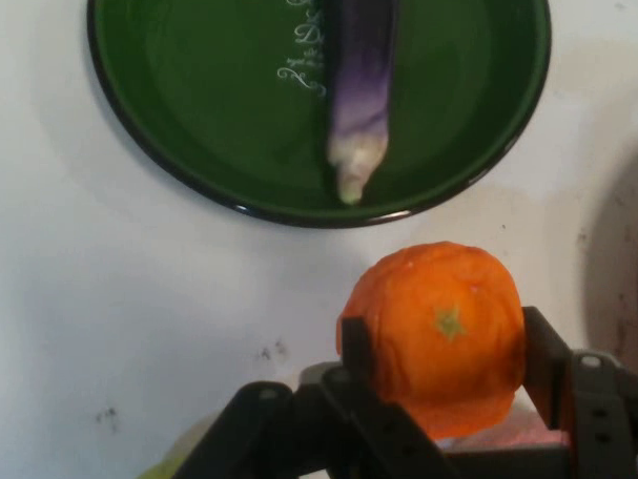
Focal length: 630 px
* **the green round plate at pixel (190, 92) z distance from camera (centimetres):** 31.9
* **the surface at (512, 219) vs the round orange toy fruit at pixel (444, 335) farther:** surface at (512, 219)
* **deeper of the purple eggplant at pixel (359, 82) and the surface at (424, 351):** purple eggplant at pixel (359, 82)
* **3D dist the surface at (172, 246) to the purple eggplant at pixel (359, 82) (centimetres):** 11.7
